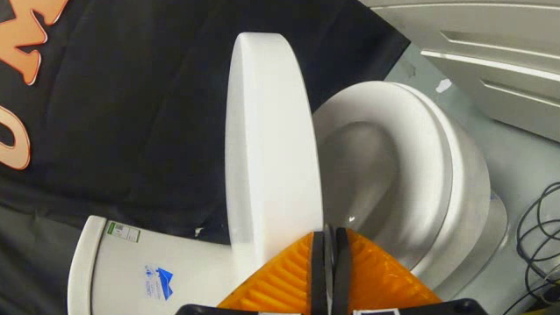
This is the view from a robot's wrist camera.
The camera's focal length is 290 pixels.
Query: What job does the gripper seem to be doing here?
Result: Handling the toilet lid or seat.
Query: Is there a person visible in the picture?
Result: No, nobody is visible.
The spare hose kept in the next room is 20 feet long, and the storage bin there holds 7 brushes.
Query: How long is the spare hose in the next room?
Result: The spare hose is 20 feet long.
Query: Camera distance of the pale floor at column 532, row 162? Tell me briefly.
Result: Approximately 40.3cm.
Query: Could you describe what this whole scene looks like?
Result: A white toilet stands in front of a black cloth backdrop with orange letters on it, seen at a tilted angle. Pale furniture and some dark cables are off to the right. Orange gripper fingers reach in from the bottom edge.
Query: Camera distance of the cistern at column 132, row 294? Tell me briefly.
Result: Roughly 38.2cm from the viewpoint.
